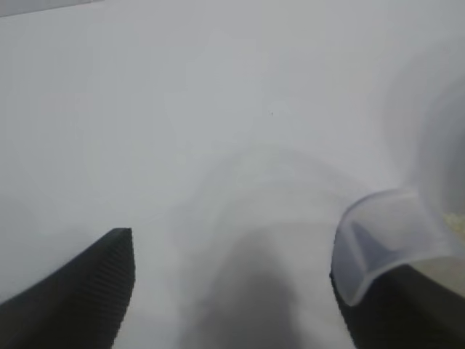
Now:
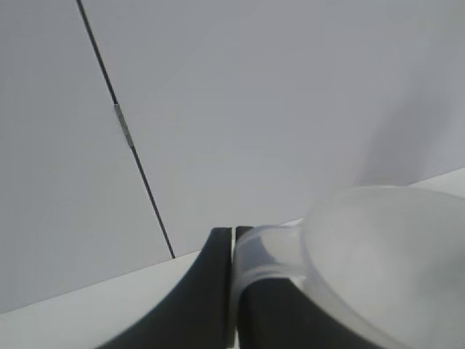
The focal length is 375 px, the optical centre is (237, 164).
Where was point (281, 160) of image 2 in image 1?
out of view
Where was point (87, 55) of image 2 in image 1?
out of view
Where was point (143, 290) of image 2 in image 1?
[141, 12]
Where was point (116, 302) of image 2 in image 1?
[107, 20]
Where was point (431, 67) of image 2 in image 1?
out of view
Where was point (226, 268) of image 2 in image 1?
on the gripper
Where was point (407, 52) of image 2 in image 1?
out of view
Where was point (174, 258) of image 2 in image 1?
out of view
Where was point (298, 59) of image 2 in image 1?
out of view
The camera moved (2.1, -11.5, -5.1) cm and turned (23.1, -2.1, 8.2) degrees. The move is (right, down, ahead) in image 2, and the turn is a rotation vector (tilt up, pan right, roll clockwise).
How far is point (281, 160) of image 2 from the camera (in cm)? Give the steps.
In image 1: out of view, so can't triangulate
Estimated depth ~ 40.5 cm
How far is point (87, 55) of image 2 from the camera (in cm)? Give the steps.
In image 1: out of view, so can't triangulate
Estimated depth ~ 30.4 cm
